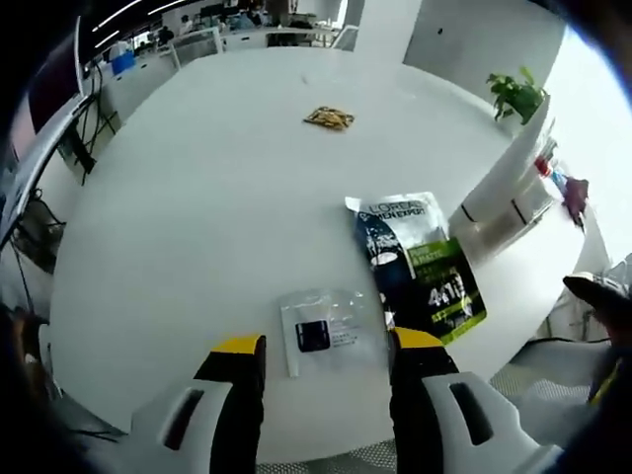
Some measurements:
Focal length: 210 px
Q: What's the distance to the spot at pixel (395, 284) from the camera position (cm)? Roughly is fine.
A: 16 cm or so.
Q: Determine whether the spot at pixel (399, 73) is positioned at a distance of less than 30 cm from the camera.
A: no
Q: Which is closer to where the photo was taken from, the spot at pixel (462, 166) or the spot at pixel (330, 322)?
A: The spot at pixel (330, 322) is closest.
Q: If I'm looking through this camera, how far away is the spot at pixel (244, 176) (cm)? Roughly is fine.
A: Approximately 21 cm.
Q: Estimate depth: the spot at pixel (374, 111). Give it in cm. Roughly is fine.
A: 33 cm.
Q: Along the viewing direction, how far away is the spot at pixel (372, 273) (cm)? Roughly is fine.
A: The spot at pixel (372, 273) sits about 17 cm away.
